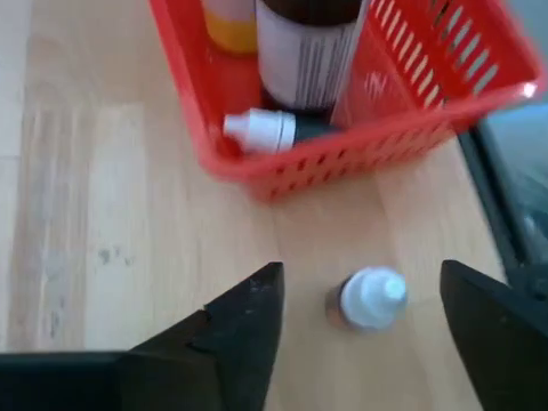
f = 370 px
Are the gripper fingertips closer than 2.5 cm to the small white-capped bottle near (369, 299)?
Yes
